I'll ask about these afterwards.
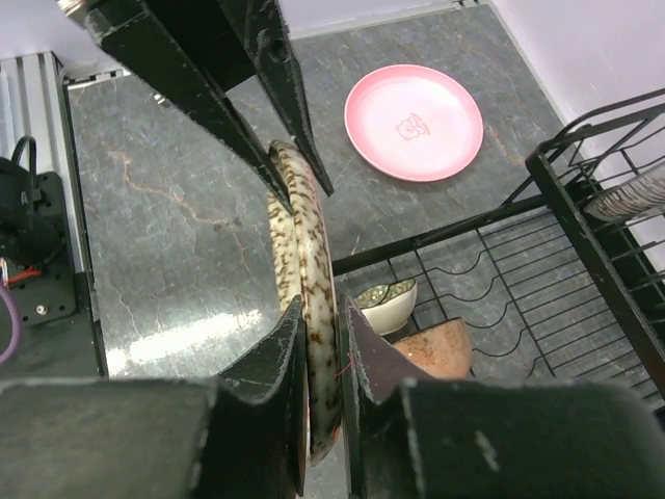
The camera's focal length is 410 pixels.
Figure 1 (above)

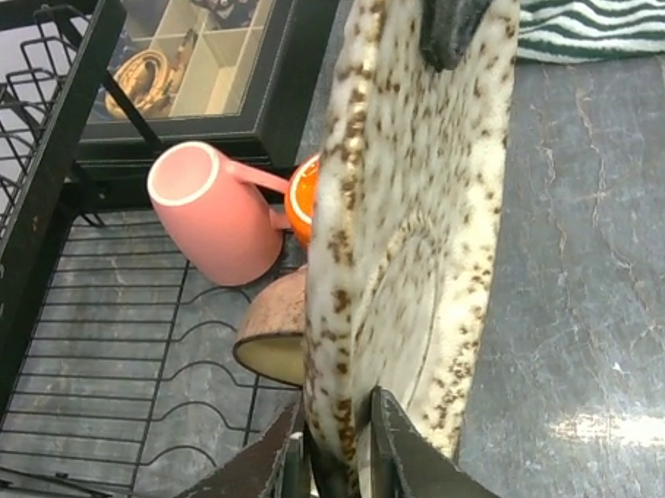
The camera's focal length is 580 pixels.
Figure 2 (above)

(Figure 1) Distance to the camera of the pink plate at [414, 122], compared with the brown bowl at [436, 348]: farther.
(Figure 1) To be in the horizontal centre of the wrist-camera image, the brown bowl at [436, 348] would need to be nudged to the left.
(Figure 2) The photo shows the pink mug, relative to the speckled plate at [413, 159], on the left.
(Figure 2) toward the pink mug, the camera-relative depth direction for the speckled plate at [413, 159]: farther
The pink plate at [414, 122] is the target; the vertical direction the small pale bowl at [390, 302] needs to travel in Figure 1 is up.
